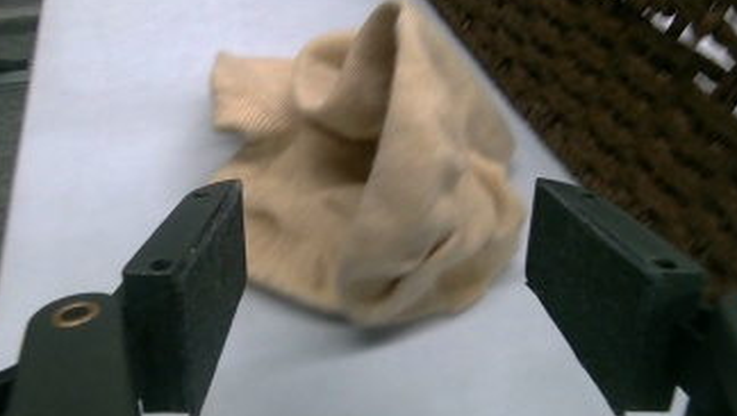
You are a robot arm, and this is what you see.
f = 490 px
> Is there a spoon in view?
No, there isn't.
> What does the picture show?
A crumpled beige cloth lies on a white surface between two dark gripper fingers, with a brown woven item at the upper right.
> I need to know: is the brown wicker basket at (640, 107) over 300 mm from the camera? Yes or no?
no
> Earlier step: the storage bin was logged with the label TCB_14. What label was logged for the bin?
TCB_14
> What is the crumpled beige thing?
It is a piece of cloth.
